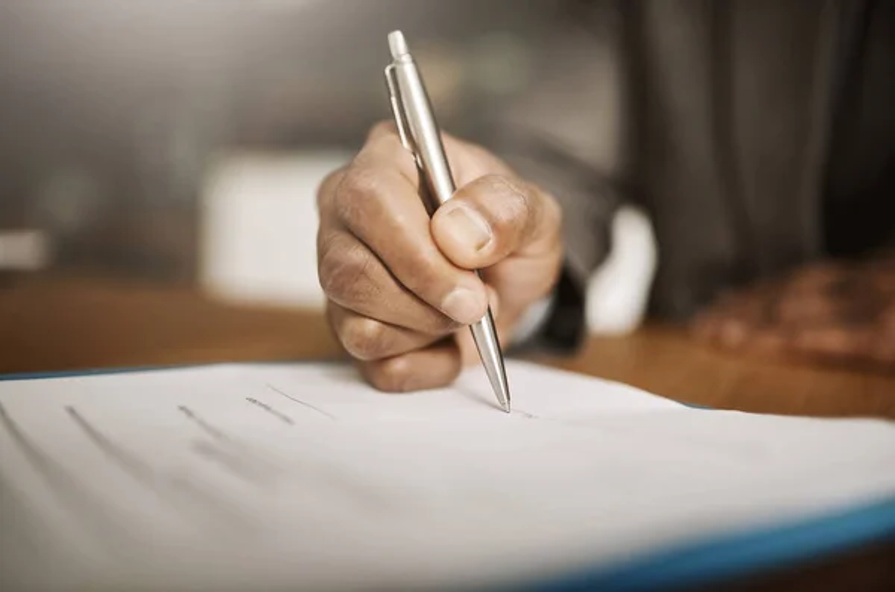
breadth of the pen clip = 0.4 cm
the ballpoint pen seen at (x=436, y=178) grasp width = 1.0 cm
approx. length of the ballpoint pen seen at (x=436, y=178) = 12.8 cm
